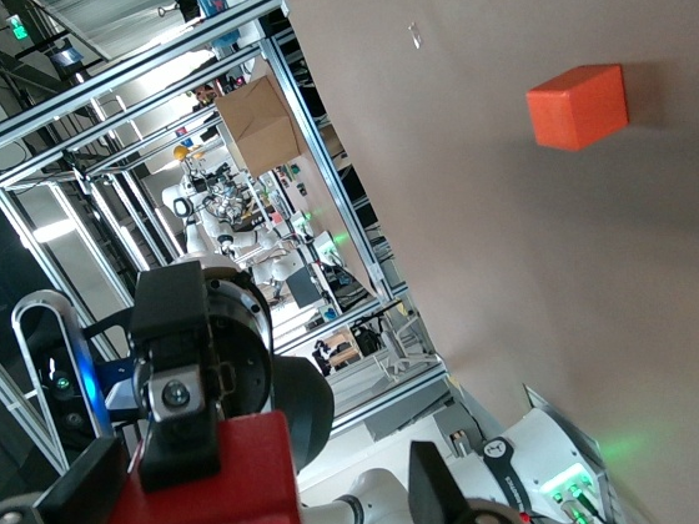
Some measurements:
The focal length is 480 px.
| tool-frame planar TCP move to the red block at (578, 106) (cm) | 22.5 to the right, 16.4 up |
| remaining stroke from fingertips to the red block at (578, 106) (cm) | 22.3 |
